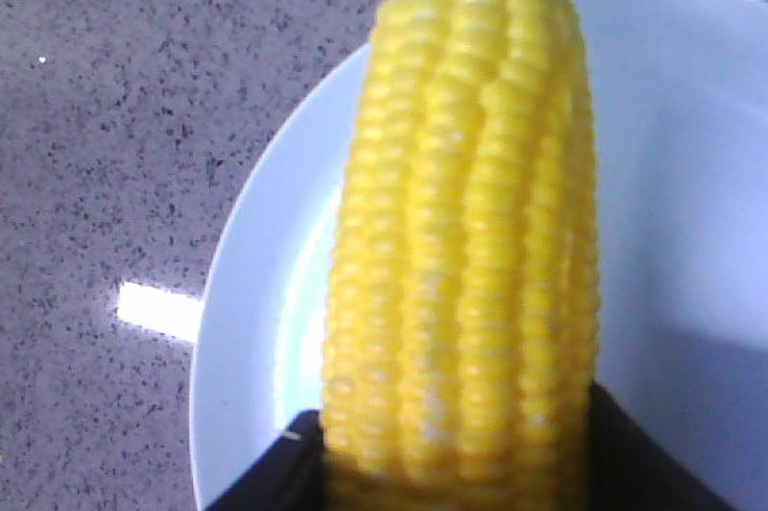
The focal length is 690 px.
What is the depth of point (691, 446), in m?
0.137
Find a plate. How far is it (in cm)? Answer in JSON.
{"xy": [750, 133], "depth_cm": 13.1}
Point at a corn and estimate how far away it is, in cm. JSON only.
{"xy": [460, 347], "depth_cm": 8.9}
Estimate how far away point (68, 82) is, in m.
0.272
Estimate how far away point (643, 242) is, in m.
0.144
